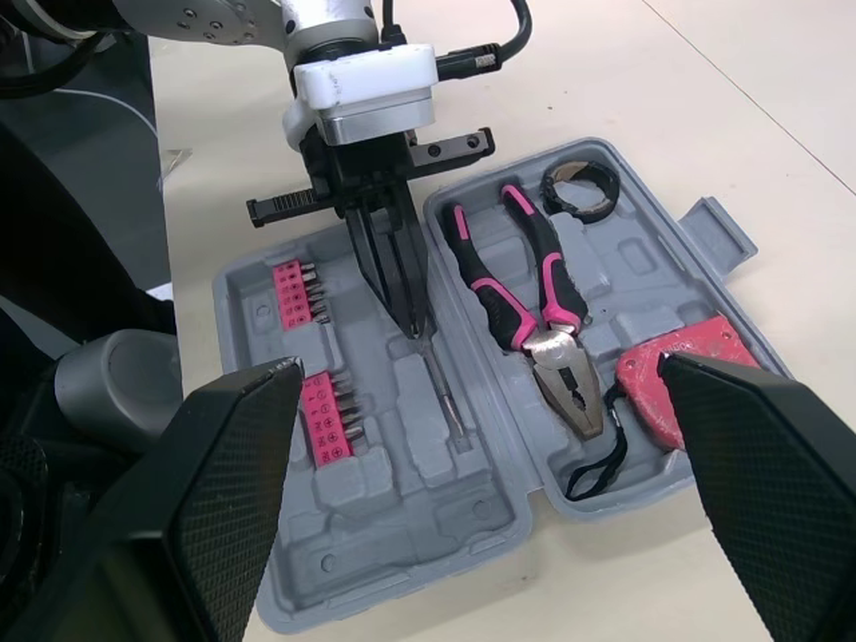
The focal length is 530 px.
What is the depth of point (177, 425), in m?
0.067
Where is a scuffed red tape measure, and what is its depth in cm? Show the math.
Pixel: (325, 428)
Endpoints: (308, 423), (340, 414)
Size in pixels = sqrt((340 - 308)^2 + (423 - 414)^2) = 33 px
Physical size ≈ 1.6 cm
Distance = focal length * physical size / size in pixels = 530 * 1.6 / 33 = 25.7 cm
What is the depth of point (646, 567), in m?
0.212
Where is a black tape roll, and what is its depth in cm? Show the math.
Pixel: (569, 170)
Endpoints: (542, 187), (618, 196)
Size in pixels = sqrt((618 - 542)^2 + (196 - 187)^2) = 77 px
Physical size ≈ 4.3 cm
Distance = focal length * physical size / size in pixels = 530 * 4.3 / 77 = 29.6 cm
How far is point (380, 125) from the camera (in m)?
0.188
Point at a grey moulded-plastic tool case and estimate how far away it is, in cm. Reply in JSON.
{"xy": [425, 502], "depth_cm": 23.3}
